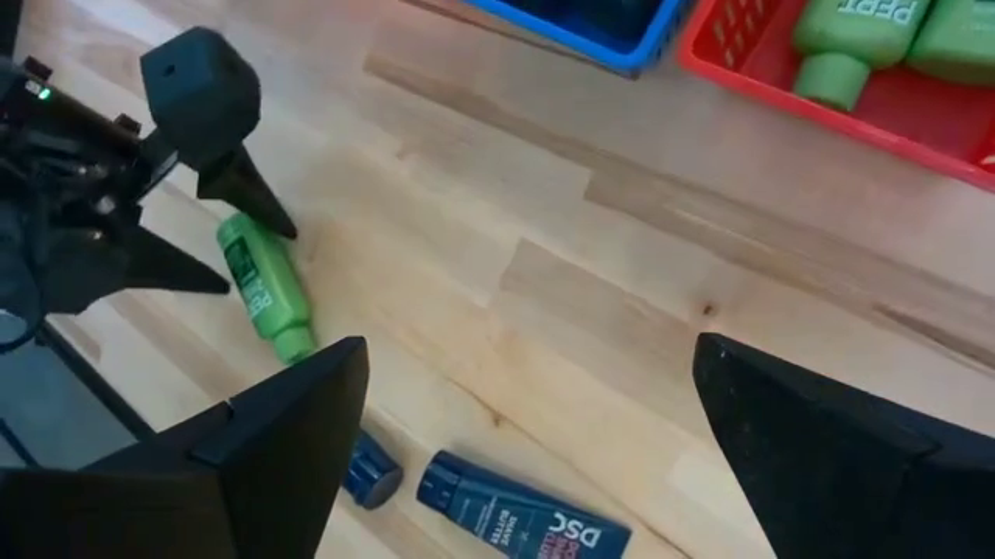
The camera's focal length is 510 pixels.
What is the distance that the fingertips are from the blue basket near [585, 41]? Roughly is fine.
~13cm.
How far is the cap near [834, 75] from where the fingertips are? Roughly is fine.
~16cm.
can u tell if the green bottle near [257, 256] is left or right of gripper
Left.
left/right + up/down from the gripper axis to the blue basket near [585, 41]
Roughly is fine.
2cm right, then 7cm up.
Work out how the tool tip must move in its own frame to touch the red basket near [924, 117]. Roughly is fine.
15cm right, then 5cm up, then 10cm forward.
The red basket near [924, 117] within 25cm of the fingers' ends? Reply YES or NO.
YES.
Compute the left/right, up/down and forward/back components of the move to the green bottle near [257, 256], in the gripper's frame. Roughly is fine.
16cm left, then 4cm down, then 20cm forward.
